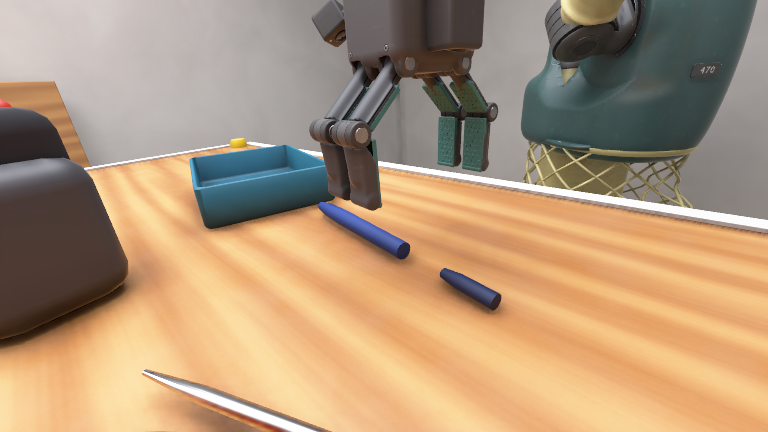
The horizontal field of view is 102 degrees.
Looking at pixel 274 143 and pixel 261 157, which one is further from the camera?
pixel 274 143

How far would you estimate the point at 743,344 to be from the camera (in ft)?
0.55

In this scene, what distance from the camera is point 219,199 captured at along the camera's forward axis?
0.34m

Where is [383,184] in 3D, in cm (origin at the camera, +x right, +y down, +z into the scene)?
(-0.1, -4.8, 47.6)

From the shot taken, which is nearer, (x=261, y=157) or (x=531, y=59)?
(x=261, y=157)

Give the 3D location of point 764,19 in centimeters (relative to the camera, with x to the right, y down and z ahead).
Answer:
(149.8, -77.3, 122.1)

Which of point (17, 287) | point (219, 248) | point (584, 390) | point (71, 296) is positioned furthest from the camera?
point (219, 248)

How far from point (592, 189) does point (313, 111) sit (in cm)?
157.4

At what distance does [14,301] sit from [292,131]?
1.82 m

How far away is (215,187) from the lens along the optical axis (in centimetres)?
33.6

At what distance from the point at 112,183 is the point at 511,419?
731 mm

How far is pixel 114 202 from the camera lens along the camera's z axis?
1.535 ft

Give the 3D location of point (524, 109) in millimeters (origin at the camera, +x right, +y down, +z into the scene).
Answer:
(481, -365, 1063)

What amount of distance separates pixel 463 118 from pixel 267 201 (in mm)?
240

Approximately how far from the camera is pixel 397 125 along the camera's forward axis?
257.2cm

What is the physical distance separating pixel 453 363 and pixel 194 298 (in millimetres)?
192

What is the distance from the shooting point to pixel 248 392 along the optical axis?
0.16 metres

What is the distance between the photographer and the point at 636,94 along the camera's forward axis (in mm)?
729

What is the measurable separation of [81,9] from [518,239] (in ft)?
5.59

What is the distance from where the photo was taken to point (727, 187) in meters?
1.44

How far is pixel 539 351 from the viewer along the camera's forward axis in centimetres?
17.0

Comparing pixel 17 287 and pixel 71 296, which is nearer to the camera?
pixel 17 287

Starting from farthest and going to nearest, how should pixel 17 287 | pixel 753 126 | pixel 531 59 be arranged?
1. pixel 531 59
2. pixel 753 126
3. pixel 17 287
